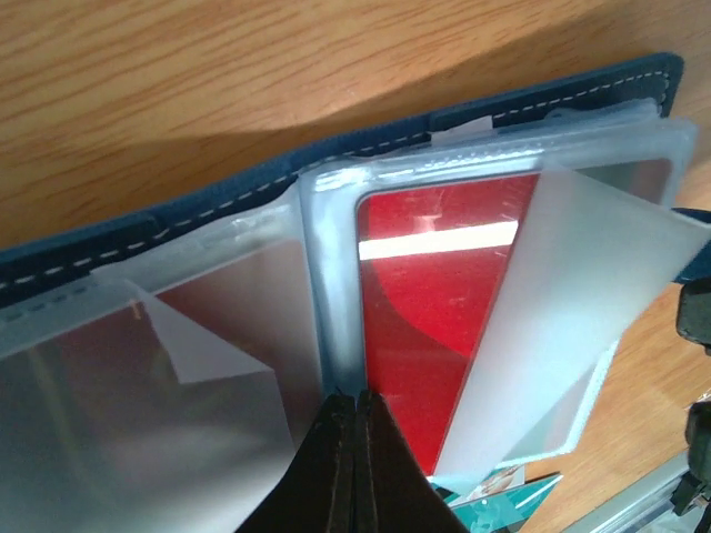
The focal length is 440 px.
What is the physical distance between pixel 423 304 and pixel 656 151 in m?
0.044

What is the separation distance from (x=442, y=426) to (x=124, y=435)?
6.7 centimetres

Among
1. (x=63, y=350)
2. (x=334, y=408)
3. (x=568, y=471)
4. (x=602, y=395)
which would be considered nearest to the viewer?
(x=63, y=350)

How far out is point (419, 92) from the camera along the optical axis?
69mm

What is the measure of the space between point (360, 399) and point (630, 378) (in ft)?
0.469

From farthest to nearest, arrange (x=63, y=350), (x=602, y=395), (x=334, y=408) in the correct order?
(x=602, y=395), (x=334, y=408), (x=63, y=350)

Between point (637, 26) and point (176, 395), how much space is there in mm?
102

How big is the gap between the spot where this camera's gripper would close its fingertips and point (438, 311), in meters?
0.033

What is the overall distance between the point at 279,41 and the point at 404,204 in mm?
28

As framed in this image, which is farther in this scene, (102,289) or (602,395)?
(602,395)

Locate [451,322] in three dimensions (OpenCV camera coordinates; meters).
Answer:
(0.019, 0.011, 0.081)

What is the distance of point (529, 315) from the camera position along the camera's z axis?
82 millimetres

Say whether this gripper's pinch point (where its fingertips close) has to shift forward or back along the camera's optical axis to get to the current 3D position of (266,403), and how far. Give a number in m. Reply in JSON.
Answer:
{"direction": "back", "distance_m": 0.021}

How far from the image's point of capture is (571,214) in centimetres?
7.0

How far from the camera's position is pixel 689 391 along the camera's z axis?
0.718 feet

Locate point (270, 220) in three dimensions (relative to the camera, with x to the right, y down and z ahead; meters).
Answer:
(-0.011, -0.006, 0.059)

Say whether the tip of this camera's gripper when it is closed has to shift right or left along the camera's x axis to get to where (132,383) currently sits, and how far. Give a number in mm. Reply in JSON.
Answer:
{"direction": "left", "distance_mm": 30}

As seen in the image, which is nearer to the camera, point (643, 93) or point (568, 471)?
point (643, 93)

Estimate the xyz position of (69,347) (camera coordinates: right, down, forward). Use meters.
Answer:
(-0.035, 0.010, 0.053)

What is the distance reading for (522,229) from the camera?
7.1 cm

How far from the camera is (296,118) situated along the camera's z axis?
0.206ft

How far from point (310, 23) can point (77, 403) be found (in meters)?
0.058

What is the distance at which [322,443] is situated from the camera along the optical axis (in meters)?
0.070

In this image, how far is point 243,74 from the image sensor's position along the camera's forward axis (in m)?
0.057

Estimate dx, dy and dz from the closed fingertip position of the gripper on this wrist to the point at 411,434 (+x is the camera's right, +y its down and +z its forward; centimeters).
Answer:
(1.3, 0.6, 0.5)

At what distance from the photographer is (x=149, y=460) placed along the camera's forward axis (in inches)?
2.59
